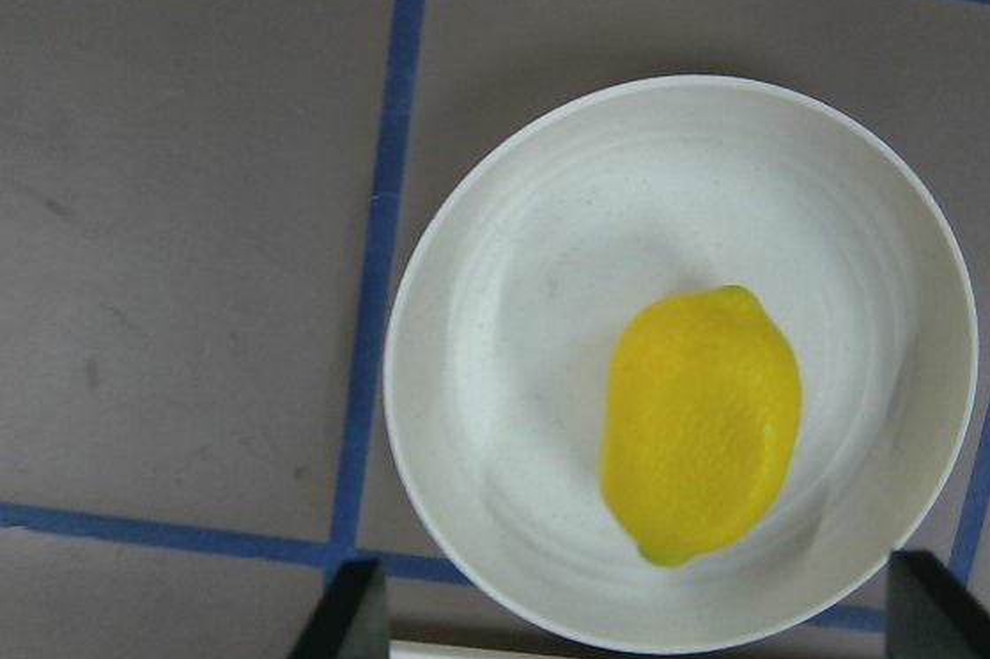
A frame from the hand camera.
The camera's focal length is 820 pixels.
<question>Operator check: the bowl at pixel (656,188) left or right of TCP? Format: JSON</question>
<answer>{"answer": "right"}</answer>
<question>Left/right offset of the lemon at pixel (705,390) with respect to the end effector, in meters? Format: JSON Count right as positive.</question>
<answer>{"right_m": 0.027}</answer>
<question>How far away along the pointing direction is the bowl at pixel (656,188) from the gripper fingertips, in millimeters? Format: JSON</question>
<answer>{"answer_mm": 130}</answer>
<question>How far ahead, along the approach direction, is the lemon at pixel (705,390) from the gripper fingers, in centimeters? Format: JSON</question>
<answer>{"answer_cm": 7.9}</answer>
